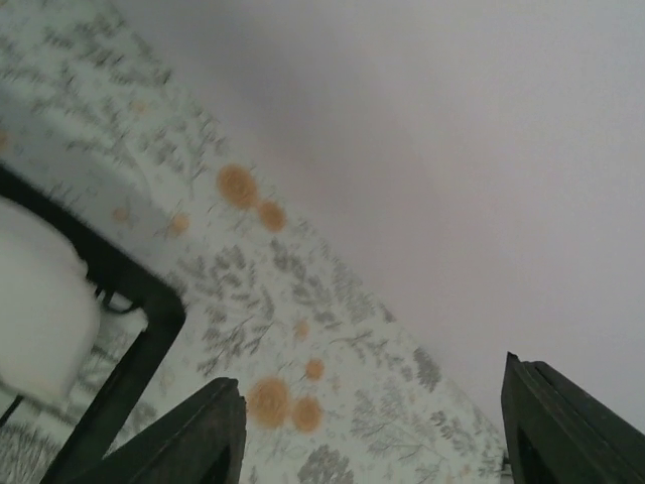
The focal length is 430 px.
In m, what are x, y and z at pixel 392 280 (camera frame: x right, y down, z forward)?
(0.072, 0.039, 0.436)

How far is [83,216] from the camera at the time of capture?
0.958 ft

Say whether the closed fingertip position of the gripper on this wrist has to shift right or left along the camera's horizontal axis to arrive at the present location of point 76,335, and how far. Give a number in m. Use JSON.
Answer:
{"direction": "left", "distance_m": 0.113}

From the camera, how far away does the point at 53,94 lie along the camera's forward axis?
300mm

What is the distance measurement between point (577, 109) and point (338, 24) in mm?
158

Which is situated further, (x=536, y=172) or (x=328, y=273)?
(x=328, y=273)

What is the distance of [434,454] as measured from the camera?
0.47 metres

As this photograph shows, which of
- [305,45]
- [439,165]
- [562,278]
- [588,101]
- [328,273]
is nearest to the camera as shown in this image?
[588,101]

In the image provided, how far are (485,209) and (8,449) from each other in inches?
12.98

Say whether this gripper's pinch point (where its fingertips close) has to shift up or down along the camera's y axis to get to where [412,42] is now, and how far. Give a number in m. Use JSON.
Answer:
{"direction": "up", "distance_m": 0.158}

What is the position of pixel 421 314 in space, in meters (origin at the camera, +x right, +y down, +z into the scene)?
(0.107, 0.077, 0.456)

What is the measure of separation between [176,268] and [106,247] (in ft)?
0.32

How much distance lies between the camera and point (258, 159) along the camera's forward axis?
394mm

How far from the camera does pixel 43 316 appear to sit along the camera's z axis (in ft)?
0.59

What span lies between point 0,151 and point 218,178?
0.466ft

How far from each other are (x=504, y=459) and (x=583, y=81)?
526 millimetres

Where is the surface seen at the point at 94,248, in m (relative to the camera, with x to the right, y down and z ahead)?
(-0.115, 0.003, 0.229)

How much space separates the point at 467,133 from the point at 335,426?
10.74 inches

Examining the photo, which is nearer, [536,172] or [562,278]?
[536,172]

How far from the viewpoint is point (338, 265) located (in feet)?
1.45

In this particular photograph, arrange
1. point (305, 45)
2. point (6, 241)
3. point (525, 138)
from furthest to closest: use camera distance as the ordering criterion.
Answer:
point (305, 45)
point (525, 138)
point (6, 241)

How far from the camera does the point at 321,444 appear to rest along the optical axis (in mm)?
371

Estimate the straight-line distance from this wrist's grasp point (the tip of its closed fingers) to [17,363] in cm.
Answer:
14.9

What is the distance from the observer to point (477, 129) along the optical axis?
0.28 m

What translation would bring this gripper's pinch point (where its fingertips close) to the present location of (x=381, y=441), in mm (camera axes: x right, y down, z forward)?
(48, 161, 326)

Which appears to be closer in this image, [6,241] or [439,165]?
[6,241]

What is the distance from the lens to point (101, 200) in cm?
30.2
